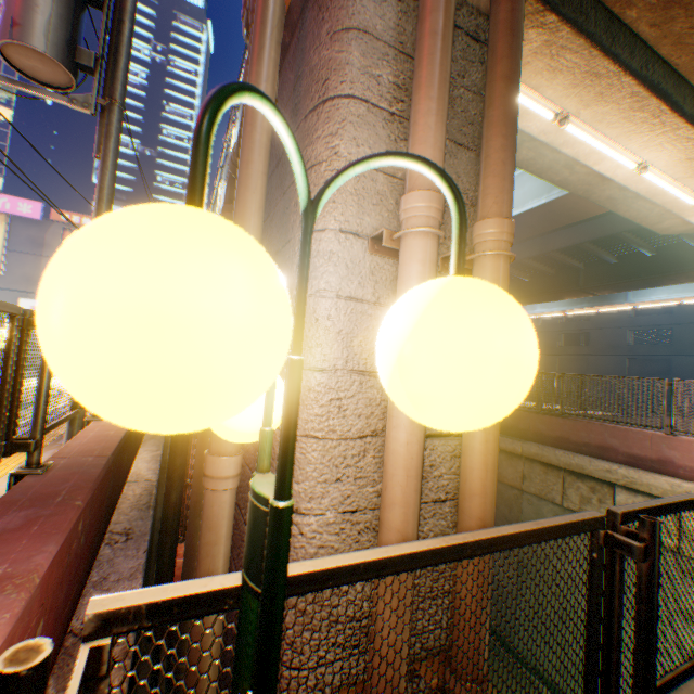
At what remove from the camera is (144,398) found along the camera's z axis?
34 cm

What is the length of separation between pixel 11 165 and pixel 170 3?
37.0 metres

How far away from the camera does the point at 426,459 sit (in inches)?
86.9

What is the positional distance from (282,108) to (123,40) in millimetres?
4129

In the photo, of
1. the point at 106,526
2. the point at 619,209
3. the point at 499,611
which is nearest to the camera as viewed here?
the point at 499,611

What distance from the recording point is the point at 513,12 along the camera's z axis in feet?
6.83

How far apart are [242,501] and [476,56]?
3.69 meters

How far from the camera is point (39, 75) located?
15.6 ft

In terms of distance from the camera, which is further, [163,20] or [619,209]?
[163,20]

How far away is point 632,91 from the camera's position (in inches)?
199

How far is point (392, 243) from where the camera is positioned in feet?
6.24

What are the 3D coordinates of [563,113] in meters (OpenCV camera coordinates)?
(3.46, -3.74, 5.55)

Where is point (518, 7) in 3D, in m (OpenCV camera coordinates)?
(1.04, -2.05, 2.09)

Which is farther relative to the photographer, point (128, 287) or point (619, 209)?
point (619, 209)

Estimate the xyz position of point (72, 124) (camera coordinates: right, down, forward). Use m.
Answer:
(-40.50, -32.83, 51.12)

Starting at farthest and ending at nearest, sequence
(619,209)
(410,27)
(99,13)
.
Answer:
1. (99,13)
2. (619,209)
3. (410,27)

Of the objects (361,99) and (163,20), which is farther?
(163,20)

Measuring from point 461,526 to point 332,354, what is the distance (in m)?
1.22

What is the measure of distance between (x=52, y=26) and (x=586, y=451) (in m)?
12.9

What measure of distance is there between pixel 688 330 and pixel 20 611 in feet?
149

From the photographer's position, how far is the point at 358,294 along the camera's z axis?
2010mm

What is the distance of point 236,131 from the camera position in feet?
45.1

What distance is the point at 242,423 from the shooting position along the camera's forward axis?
3.51 feet
